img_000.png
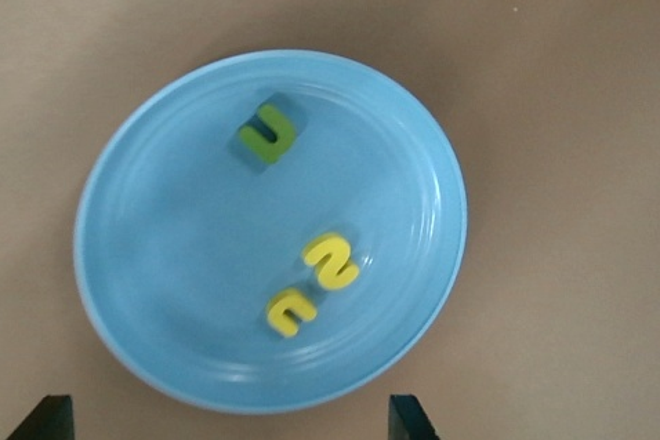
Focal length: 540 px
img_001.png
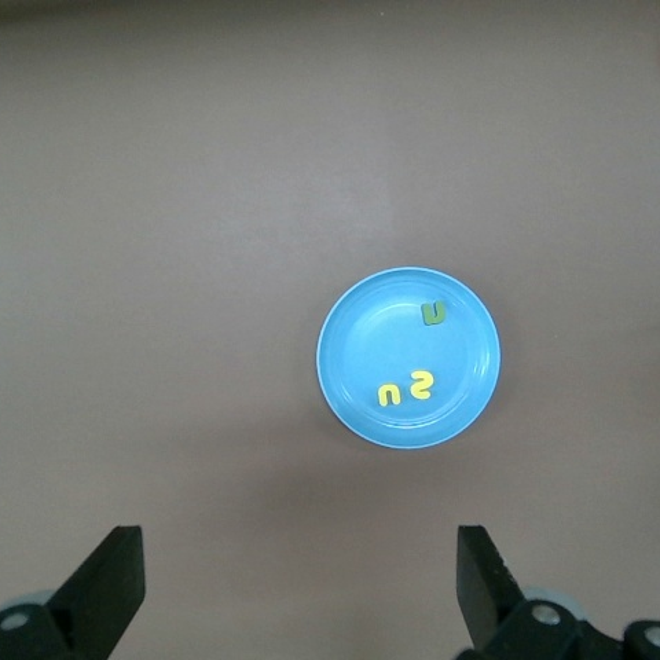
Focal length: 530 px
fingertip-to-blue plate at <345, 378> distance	0.425 metres
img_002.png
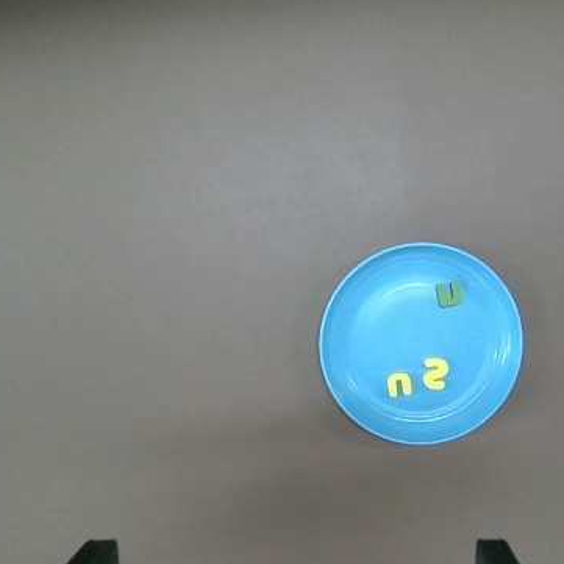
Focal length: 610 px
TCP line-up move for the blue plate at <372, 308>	0.044 metres right, 0.039 metres up
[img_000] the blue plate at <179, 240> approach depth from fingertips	0.116 metres
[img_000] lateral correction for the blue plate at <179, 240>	0.035 metres left
